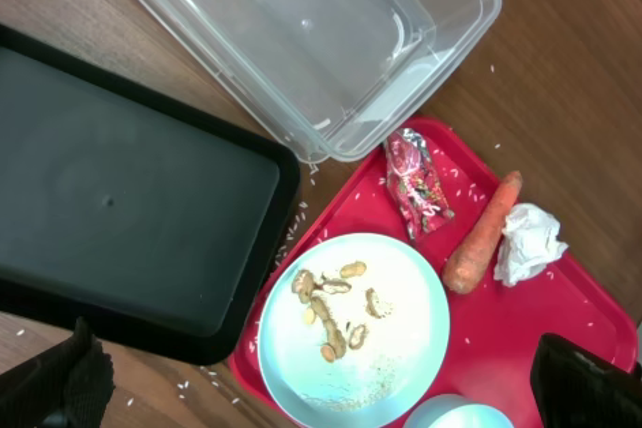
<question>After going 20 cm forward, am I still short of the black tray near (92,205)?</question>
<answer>Yes</answer>
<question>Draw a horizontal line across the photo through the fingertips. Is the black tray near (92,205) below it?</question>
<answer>No.</answer>
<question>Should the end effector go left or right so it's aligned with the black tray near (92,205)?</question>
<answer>Easy: left.</answer>
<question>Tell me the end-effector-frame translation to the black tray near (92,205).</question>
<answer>It's 18.2 cm to the left, 8.6 cm down and 24.1 cm forward.</answer>
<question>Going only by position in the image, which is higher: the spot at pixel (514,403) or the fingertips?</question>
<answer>In the image, the fingertips appear higher than the spot at pixel (514,403).</answer>
